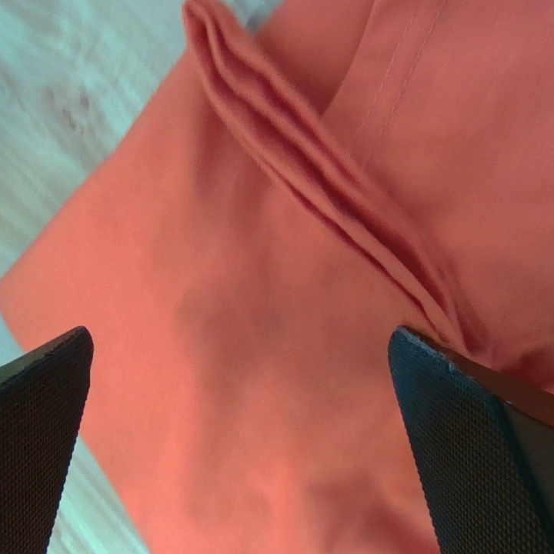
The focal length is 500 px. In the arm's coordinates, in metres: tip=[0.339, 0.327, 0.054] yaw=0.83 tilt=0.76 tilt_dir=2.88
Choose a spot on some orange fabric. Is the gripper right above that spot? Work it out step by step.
Orange fabric: at (448, 168)
Where the gripper would land: (267, 314)
Offset right in the image: about 0.054 m
Offset up in the image: about 0.048 m
Image right, in the arm's axes = (cos(yaw), sin(yaw)) = (cos(0.83), sin(0.83)) = (0.675, 0.738)
Image up, in the arm's axes = (-sin(yaw), cos(yaw)) = (-0.738, 0.675)
Move = offset right * image right + offset up * image up = 0.054 * (0.675, 0.738) + 0.048 * (-0.738, 0.675) = (0.001, 0.072) m
Goal = tip + move = (0.339, 0.327) + (0.001, 0.072) = (0.340, 0.399) m
Length of the move = sqrt(0.001^2 + 0.072^2) = 0.072 m
Lined up (within 0.02 m)? 0.072 >= 0.02, so no
